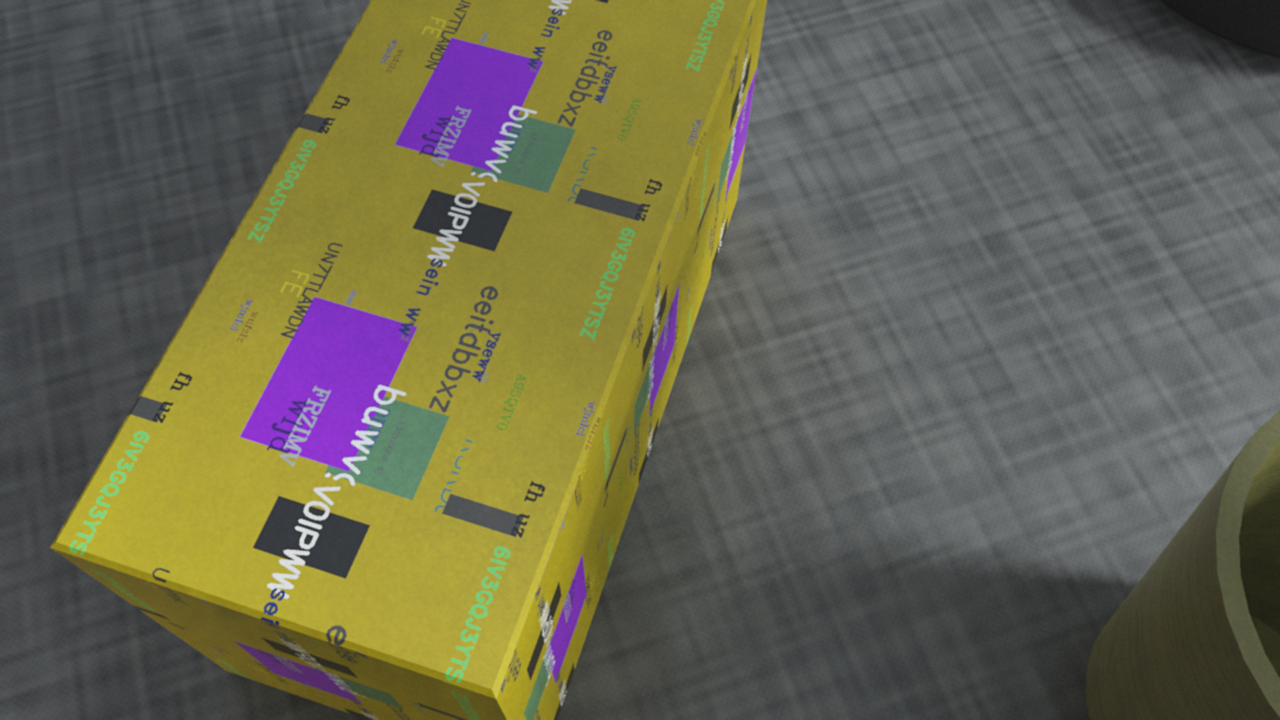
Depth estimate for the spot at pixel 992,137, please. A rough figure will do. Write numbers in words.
two hundred seventy-six millimetres
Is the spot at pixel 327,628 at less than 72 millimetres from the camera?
no
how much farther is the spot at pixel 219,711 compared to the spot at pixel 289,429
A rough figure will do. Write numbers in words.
fifty-six millimetres
